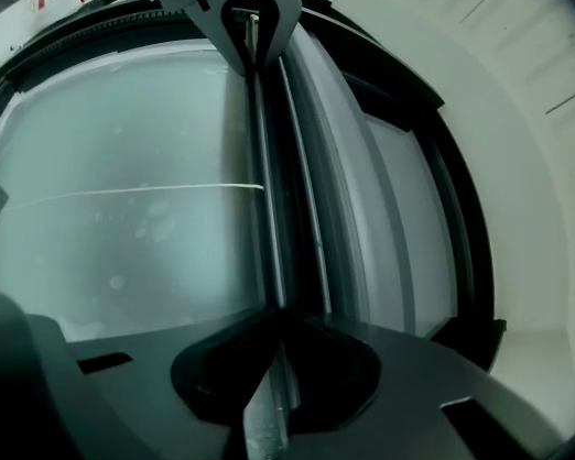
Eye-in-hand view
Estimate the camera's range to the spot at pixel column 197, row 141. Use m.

~0.17 m

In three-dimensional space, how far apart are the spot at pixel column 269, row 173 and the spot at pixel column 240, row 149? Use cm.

~8 cm

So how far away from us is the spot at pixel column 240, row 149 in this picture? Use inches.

~7 in

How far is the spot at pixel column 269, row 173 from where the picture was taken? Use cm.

~14 cm

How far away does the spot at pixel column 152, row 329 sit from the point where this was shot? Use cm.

~12 cm

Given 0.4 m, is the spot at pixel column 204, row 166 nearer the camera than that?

Yep

